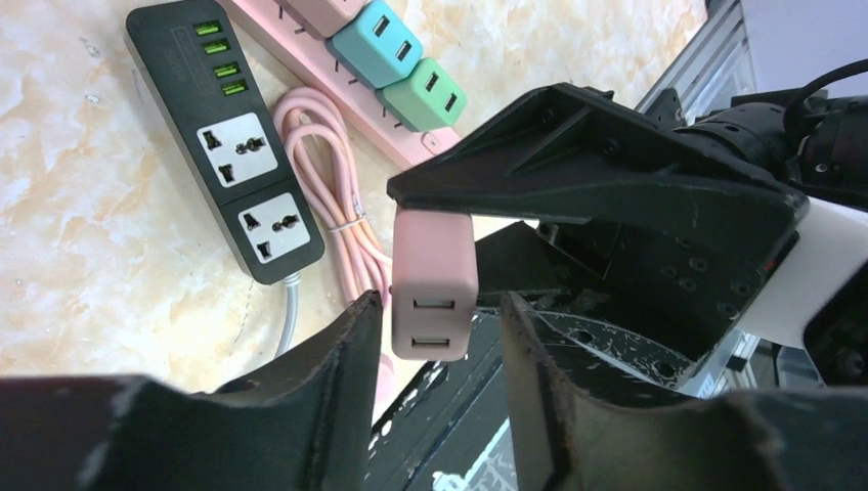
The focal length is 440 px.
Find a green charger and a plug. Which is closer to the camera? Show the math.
Green charger: at (425, 94), depth ≈ 26.4 cm
Plug: at (432, 281), depth ≈ 13.0 cm
Comparison: 13.0 < 26.4
Answer: plug
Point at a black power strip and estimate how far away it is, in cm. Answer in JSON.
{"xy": [230, 143], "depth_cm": 24.6}
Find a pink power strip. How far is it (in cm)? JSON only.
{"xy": [309, 63], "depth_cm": 26.7}
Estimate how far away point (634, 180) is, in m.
0.136
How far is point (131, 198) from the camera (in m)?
0.248
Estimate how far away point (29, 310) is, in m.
0.229
